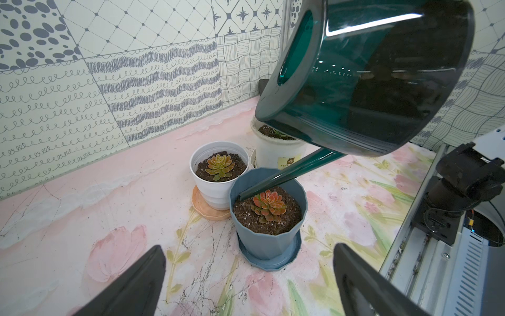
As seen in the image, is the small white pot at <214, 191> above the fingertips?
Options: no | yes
yes
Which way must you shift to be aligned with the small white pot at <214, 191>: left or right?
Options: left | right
left
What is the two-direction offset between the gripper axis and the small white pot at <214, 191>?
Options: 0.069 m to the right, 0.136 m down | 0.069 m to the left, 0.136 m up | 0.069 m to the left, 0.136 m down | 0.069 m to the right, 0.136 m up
0.069 m to the left, 0.136 m down
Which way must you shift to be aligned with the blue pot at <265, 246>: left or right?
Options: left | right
right
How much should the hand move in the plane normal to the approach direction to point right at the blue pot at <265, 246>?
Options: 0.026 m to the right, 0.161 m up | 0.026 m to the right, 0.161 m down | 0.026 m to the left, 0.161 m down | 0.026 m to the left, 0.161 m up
0.026 m to the right, 0.161 m down
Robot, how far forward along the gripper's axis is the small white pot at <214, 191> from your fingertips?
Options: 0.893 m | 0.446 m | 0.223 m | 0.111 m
0.223 m
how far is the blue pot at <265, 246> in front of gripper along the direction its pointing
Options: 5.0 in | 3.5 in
5.0 in
